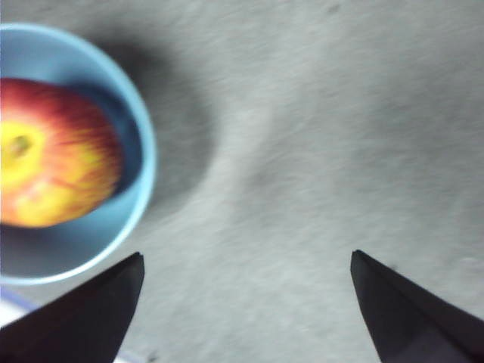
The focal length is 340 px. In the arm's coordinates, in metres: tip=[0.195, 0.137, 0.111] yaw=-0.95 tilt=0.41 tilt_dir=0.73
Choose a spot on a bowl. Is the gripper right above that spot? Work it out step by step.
Bowl: pixel (53, 253)
Where the gripper would land: (255, 232)
Gap right in the image ~ -0.104 m
Gap up in the image ~ -0.008 m
Image right, in the arm's axes = (cos(yaw), sin(yaw)) = (cos(-0.95), sin(-0.95)) = (0.582, -0.813)
Image up, in the arm's axes = (-sin(yaw), cos(yaw)) = (0.813, 0.582)
Move = gap right * image right + gap up * image up = -0.104 * (0.582, -0.813) + (-0.008) * (0.813, 0.582) = (-0.067, 0.080) m
Goal = tip + move = (0.195, 0.137) + (-0.067, 0.080) = (0.128, 0.217) m
Distance to move = sqrt((-0.067)**2 + 0.080**2) = 0.104 m
Lined up (within 0.02 m)? 0.104 >= 0.02, so no
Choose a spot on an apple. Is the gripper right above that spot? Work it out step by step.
Apple: pixel (63, 153)
Where the gripper would land: (255, 232)
Gap right in the image ~ -0.082 m
Gap up in the image ~ 0.042 m
Image right, in the arm's axes = (cos(yaw), sin(yaw)) = (cos(-0.95), sin(-0.95)) = (0.582, -0.813)
Image up, in the arm's axes = (-sin(yaw), cos(yaw)) = (0.813, 0.582)
Move = gap right * image right + gap up * image up = -0.082 * (0.582, -0.813) + 0.042 * (0.813, 0.582) = (-0.014, 0.091) m
Goal = tip + move = (0.195, 0.137) + (-0.014, 0.091) = (0.181, 0.228) m
Distance to move = sqrt((-0.014)**2 + 0.091**2) = 0.092 m
Lined up (within 0.02 m)? 0.092 >= 0.02, so no
